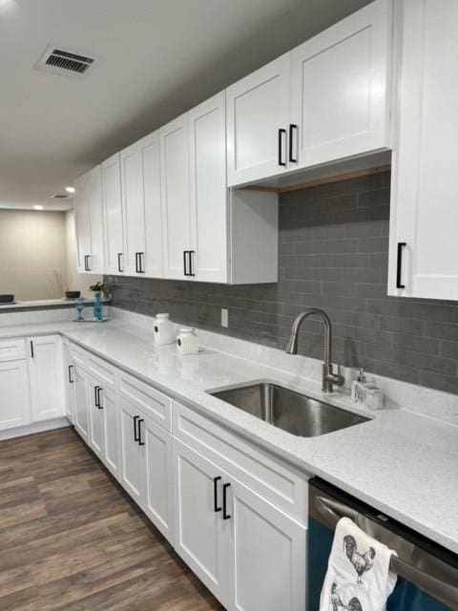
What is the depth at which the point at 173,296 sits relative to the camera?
135 inches

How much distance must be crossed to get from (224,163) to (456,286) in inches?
51.3

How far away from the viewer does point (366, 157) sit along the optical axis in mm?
1495

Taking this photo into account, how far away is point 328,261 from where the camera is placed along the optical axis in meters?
2.05

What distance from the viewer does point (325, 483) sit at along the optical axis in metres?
1.27

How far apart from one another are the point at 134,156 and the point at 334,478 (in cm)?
257

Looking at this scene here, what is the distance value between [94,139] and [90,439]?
2379 mm

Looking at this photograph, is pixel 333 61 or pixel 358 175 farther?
pixel 358 175

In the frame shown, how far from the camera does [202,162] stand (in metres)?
2.31

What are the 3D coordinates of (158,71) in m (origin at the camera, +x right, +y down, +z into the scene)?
(-0.37, -1.23, 2.32)

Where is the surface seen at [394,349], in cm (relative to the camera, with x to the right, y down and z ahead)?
(66, 18, 175)

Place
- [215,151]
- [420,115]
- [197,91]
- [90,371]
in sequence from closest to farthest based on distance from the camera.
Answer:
[420,115] → [215,151] → [197,91] → [90,371]

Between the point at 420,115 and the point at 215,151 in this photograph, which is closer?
the point at 420,115

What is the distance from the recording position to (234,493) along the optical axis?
165 centimetres

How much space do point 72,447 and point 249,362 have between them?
6.53 ft

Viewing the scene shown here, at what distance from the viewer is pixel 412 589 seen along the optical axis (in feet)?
3.31

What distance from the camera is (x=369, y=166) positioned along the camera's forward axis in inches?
68.4

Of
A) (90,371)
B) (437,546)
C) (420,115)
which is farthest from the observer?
(90,371)

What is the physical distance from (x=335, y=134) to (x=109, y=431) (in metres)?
2.31

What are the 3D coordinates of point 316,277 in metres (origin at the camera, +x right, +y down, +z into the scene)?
(0.42, -0.14, 2.12)

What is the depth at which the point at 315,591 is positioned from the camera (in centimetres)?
129

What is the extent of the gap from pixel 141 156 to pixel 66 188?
3.44 m

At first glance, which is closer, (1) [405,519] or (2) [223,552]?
(1) [405,519]
